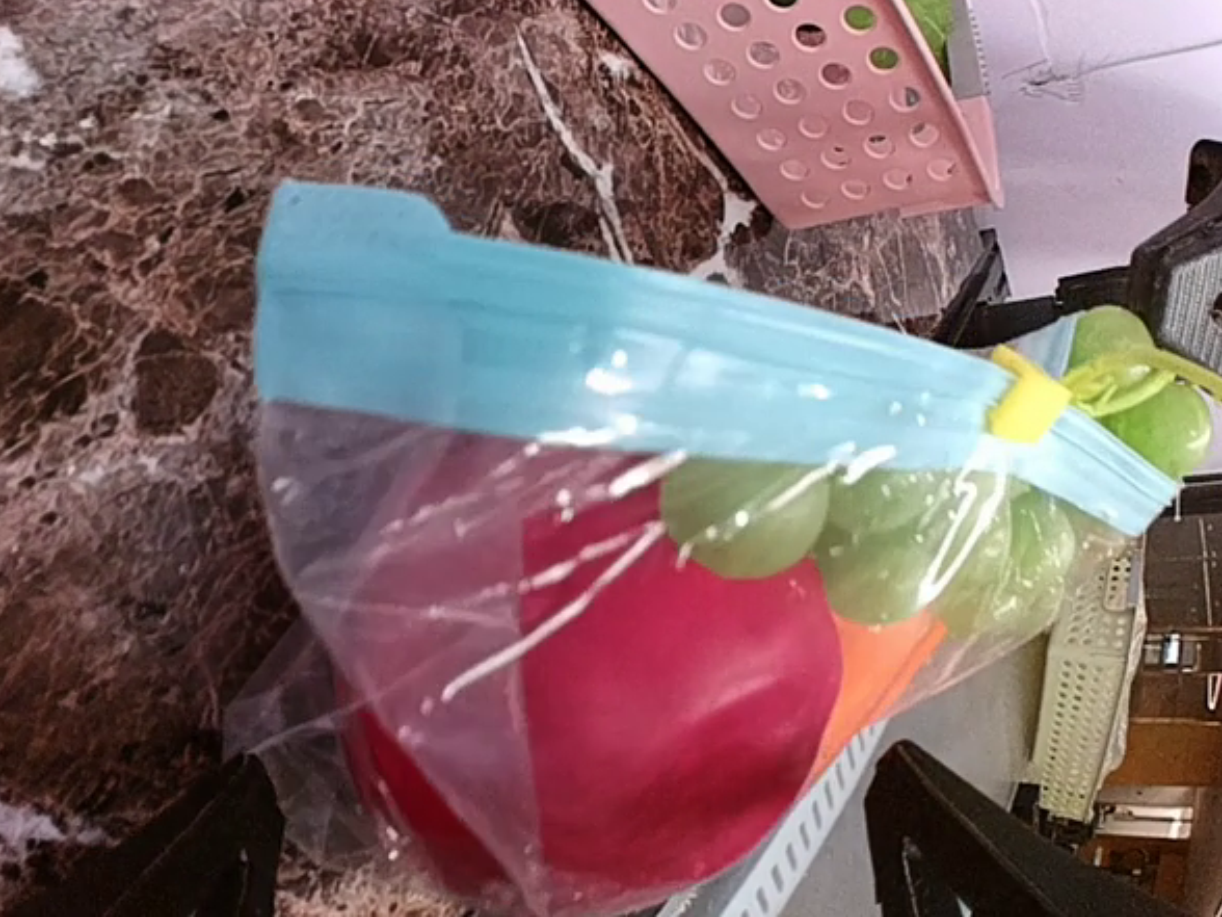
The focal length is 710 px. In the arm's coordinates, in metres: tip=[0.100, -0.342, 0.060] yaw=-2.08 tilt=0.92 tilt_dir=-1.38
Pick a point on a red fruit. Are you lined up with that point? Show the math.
Red fruit: at (616, 766)
Spot straight below the gripper: (576, 798)
Error right in the picture ~ -0.004 m
Error up in the picture ~ 0.009 m
Picture right, in the arm's axes = (cos(yaw), sin(yaw)) = (cos(-2.08), sin(-2.08)) = (-0.487, -0.873)
Picture up, in the arm's axes = (-sin(yaw), cos(yaw)) = (0.873, -0.487)
Move = error right * picture right + error up * picture up = -0.004 * (-0.487, -0.873) + 0.009 * (0.873, -0.487) = (0.010, -0.001) m
Target = tip + move = (0.100, -0.342) + (0.010, -0.001) = (0.110, -0.343) m
Distance to move = sqrt(0.010**2 + (-0.001)**2) = 0.010 m
Lined up (within 0.02 m)? 0.010 < 0.02, so yes
